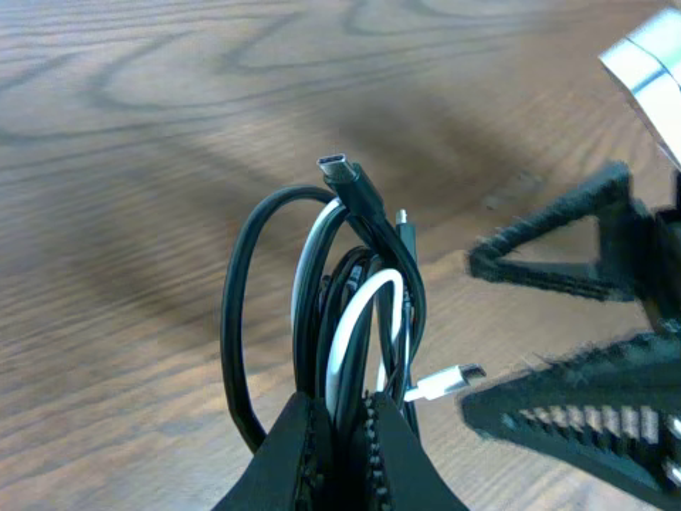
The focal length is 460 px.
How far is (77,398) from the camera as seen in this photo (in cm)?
26.2

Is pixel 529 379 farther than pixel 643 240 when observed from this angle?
No

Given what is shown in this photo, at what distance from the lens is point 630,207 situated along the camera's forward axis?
19.5 centimetres

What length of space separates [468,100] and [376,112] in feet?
0.355

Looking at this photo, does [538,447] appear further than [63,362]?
No

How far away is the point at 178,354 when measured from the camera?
0.943 ft

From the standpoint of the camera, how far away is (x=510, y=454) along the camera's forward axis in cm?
32.9

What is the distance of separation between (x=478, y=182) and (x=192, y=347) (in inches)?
11.13

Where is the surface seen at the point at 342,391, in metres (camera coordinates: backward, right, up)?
(-0.094, 0.000, -0.028)

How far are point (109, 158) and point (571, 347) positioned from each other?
386 millimetres

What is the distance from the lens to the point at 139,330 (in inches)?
11.25

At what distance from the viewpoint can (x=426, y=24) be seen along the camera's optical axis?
0.482m

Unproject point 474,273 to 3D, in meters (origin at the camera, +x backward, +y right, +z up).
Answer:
(-0.229, 0.067, -0.009)

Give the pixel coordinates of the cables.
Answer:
[338,290]

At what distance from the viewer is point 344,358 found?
0.099m

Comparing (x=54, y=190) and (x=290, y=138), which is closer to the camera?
(x=54, y=190)

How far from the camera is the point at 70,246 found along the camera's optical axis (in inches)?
11.48

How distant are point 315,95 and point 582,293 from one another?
27.4cm
